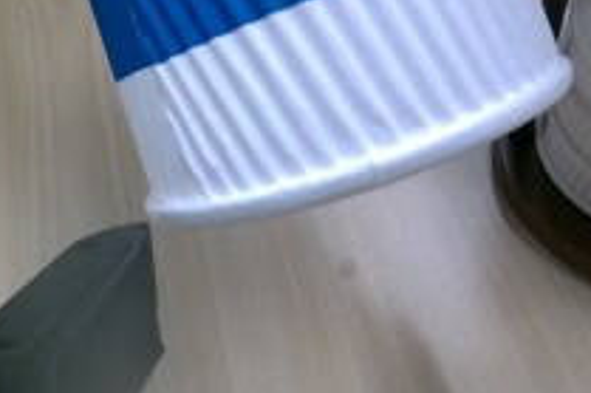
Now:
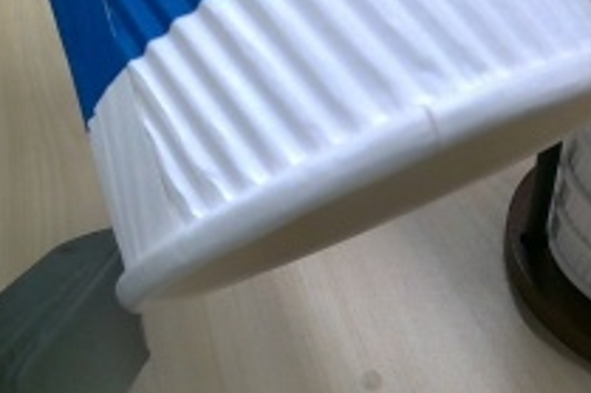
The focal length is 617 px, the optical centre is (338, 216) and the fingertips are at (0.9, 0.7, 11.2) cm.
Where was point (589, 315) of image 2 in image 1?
[567, 215]
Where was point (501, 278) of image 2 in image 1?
[485, 172]
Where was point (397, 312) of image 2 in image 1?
[378, 203]
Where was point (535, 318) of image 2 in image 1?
[513, 214]
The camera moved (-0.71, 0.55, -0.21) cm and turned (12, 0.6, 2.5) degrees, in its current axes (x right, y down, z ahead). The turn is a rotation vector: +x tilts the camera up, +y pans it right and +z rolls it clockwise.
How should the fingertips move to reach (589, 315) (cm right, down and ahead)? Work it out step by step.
Match in image 1: (567, 215)
Lens distortion: small
With the camera's turn undone = (567, 215) rotated by (-12, -0.6, -2.5) degrees = (567, 336)
Disparity in x = 567 - 589 = -22 px
Pixels from centre = 567 - 338 = 229 px
Depth = (focal length * move right - pixels from centre * move ahead) / disparity = (617 * (-0.71) - 229 * (-0.21)) / (-22) = (-438.07 - (-48.09)) / (-22) = -389.98 / (-22) = 17.7 cm
Right of the camera = (x - centre x) * depth / focal length = (589 - 338) * 17.7 / 617 = 7.2 cm
Down from the camera = (y - centre y) * depth / focal length = (315 - 216) * 17.7 / 617 = 2.8 cm
Offset = (right, down, depth) - fingertips = (7.2, 2.8, 17.7) - (0.9, 0.7, 11.2) = (6.3, 2.1, 6.5) cm
If I closed now, would that point be between the fingertips? no
